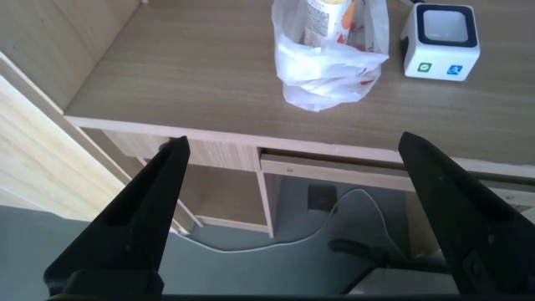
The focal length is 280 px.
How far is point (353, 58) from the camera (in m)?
0.367
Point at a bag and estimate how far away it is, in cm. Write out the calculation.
Position in the image: (329, 58)
Opposite edges: (275, 56), (388, 56)
Apparent size = 388 - 275 = 113 px
Real size ≈ 15.8 cm
Depth = focal length × real size / apparent size = 280 × 15.8 / 113 = 39.2 cm
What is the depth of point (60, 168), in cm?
60.3
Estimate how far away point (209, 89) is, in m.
0.457
